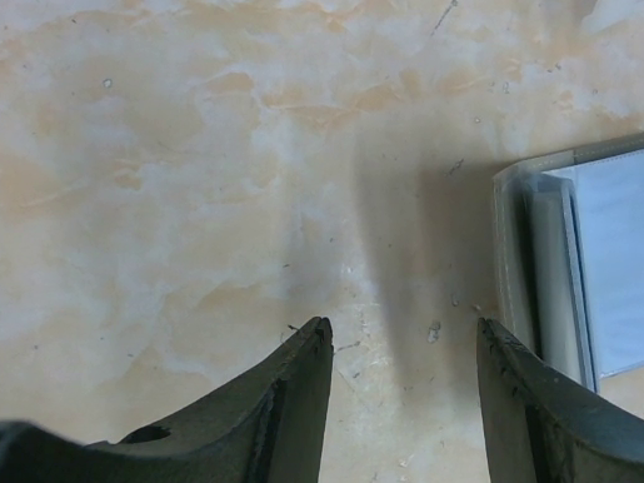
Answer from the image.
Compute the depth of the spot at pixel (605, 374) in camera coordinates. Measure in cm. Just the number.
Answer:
21
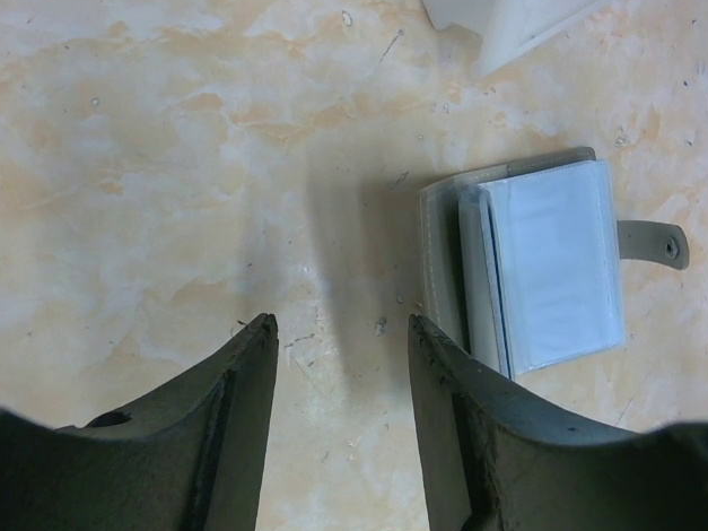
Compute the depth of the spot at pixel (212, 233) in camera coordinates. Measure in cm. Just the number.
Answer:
18
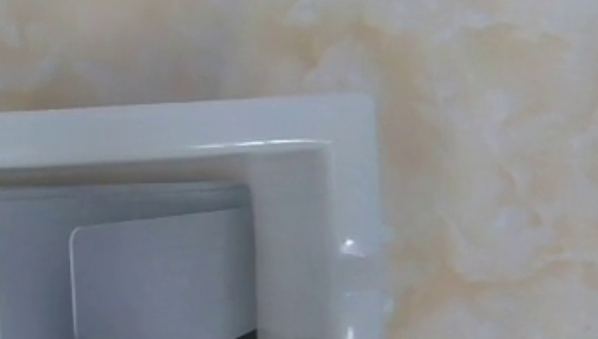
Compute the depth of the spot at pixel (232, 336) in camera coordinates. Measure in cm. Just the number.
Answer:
17
